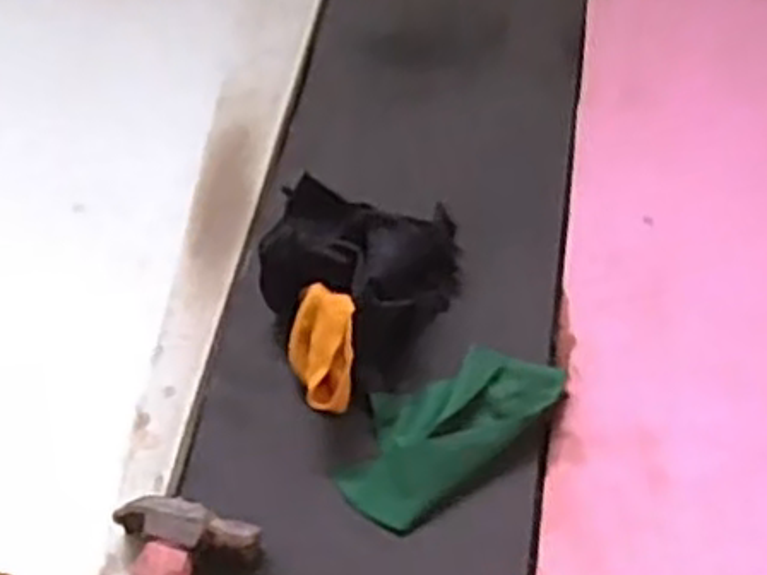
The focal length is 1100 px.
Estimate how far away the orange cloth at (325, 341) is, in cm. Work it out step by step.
Edges: (321, 284), (319, 412)
Actual size ≈ 8.0 cm
Size in pixels = √((321 - 319)² + (412 - 284)²) = 128 px
Depth = focal length · actual size / size in pixels = 1100 · 8.0 / 128 = 68.8 cm
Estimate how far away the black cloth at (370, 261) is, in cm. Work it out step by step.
Edges: (258, 272), (460, 272)
Actual size ≈ 13.3 cm
Size in pixels = 460 - 258 = 202 px
Depth = focal length · actual size / size in pixels = 1100 · 13.3 / 202 = 72.4 cm
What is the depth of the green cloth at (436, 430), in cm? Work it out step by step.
Edges: (365, 517), (557, 366)
Actual size ≈ 15.1 cm
Size in pixels = √((557 - 365)² + (517 - 366)²) = 244 px
Depth = focal length · actual size / size in pixels = 1100 · 15.1 / 244 = 68.1 cm
